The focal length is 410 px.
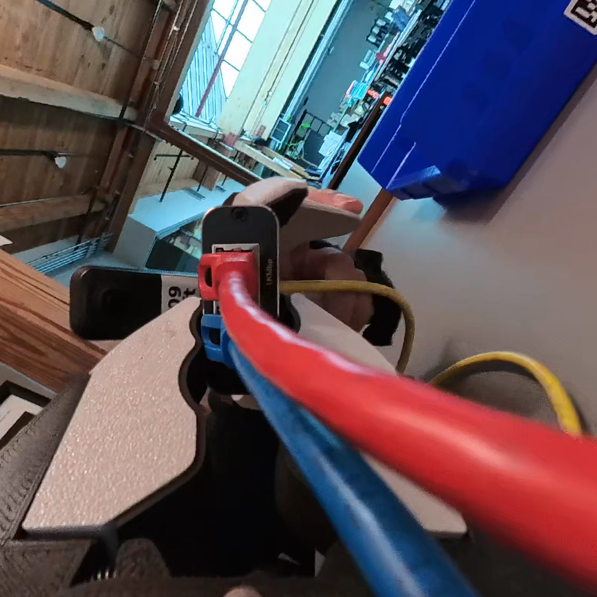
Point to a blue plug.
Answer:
[212, 336]

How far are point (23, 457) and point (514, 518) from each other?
0.075 m

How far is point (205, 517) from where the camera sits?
0.344m

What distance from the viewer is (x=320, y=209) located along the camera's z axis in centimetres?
18.8

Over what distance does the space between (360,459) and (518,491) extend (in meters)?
0.025

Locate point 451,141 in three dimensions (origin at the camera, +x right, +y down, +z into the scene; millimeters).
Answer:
(113, -119, 348)

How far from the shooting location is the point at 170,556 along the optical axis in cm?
31.4

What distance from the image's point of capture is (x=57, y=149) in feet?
13.757

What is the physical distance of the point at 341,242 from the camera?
804mm

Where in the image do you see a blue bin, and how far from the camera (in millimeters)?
(521, 51), 341 millimeters

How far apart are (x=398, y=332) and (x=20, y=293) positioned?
85.9cm

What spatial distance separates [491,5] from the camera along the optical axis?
33.2 cm

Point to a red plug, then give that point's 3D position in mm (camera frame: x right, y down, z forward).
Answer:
[225,268], at (-21, -8, 110)

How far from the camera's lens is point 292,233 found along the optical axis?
19.8 cm

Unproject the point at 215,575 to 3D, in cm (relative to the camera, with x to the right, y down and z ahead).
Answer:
(-7.5, 24.3, 33.0)

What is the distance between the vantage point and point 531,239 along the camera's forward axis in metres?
0.287
